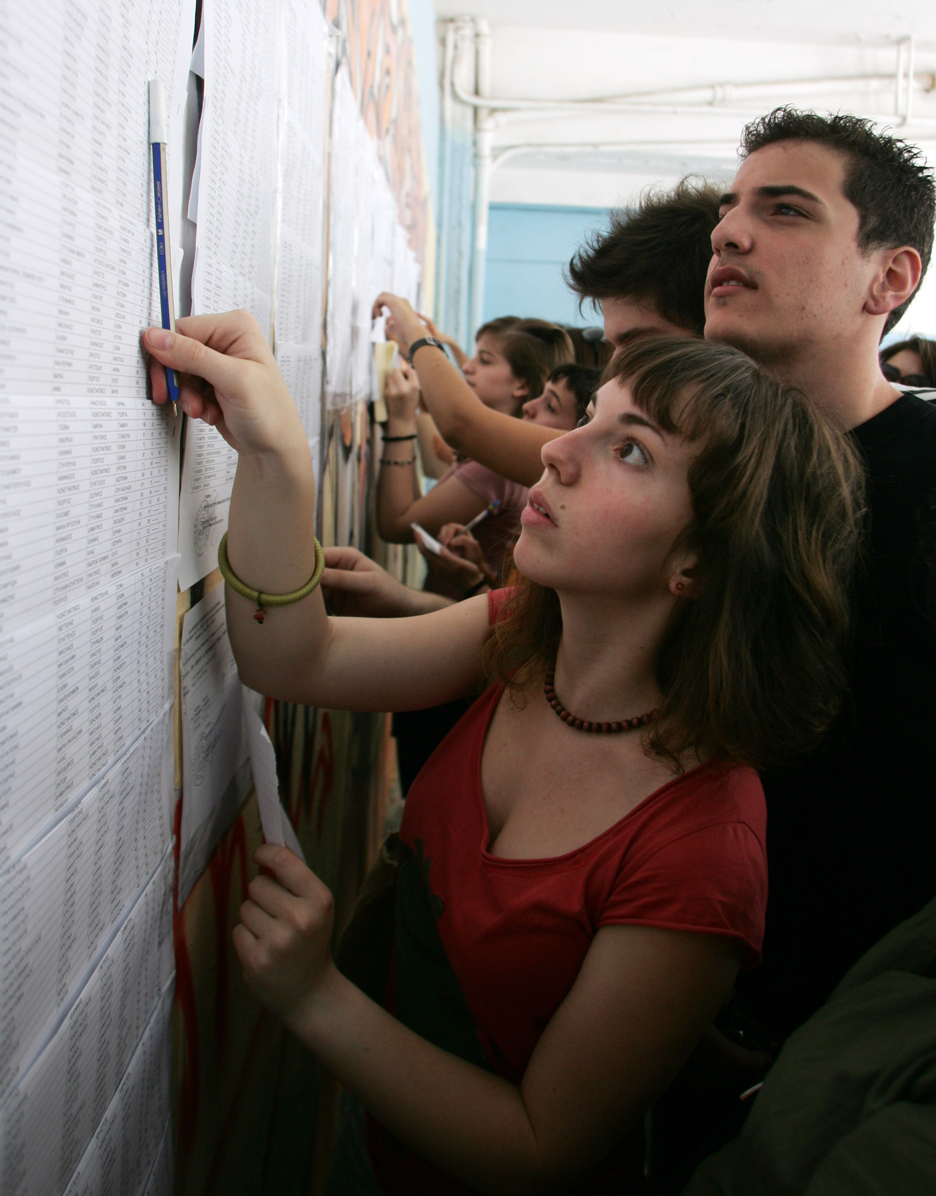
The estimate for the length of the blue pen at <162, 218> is 156 mm.
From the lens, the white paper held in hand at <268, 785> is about 625 mm away.
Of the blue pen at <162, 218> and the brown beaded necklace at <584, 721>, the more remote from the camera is the brown beaded necklace.
